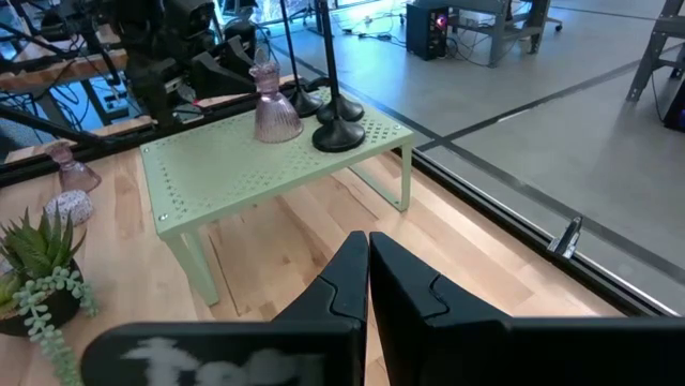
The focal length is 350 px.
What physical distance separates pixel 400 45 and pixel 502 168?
2392mm

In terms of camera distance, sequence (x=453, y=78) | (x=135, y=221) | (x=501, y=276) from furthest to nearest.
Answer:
(x=453, y=78), (x=135, y=221), (x=501, y=276)

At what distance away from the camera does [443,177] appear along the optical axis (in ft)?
1.888

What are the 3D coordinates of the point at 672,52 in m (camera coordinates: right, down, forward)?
(2.622, -1.106, 2.712)

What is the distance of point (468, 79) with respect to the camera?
295.2 centimetres

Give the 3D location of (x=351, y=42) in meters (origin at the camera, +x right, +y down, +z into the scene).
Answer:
(0.137, -1.814, 4.179)

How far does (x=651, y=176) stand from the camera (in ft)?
5.954

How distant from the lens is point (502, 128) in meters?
2.313

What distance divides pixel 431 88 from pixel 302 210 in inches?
103.62

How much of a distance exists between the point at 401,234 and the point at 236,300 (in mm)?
241

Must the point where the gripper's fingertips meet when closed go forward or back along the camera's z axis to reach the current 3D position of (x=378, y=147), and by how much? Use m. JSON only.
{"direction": "forward", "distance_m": 0.322}

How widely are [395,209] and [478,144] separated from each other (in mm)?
1857

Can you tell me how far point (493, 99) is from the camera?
264.7cm

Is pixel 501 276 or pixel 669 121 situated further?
pixel 669 121

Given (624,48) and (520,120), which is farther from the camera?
(624,48)

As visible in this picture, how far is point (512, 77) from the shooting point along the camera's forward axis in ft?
9.515

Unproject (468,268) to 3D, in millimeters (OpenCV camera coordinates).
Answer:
(162, 96, 437)

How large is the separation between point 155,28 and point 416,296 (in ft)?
1.673

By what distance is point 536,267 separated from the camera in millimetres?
425

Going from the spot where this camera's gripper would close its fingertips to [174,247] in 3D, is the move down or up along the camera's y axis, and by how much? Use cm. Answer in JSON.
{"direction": "down", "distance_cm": 3.9}

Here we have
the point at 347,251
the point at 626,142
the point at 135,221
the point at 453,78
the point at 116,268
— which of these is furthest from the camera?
the point at 453,78

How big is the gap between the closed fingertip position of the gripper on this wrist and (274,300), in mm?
353

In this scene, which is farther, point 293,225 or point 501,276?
point 293,225

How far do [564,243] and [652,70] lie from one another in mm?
2740

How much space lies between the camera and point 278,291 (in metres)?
0.441

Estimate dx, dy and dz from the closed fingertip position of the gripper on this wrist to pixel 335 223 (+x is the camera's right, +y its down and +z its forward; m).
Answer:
(-0.018, 0.029, 0.422)

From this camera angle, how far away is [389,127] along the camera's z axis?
466 mm
